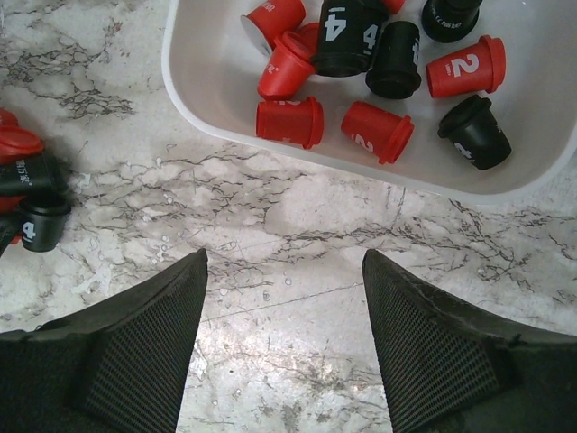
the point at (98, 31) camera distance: 28.8 cm
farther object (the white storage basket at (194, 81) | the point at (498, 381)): the white storage basket at (194, 81)
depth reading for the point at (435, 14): 22.8 cm
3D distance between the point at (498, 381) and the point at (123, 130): 30.9 cm
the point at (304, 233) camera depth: 27.9 cm
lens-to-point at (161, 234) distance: 29.6 cm
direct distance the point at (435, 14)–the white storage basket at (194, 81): 16.6 cm
